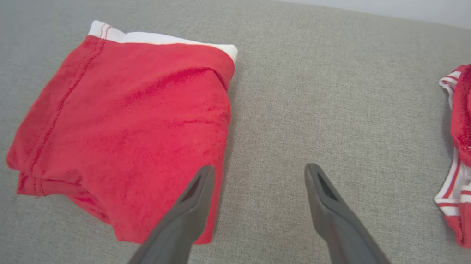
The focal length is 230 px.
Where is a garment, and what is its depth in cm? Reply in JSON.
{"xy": [122, 130], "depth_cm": 17.6}
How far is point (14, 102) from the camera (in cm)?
23.0
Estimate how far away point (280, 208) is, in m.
0.192
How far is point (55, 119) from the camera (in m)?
0.180
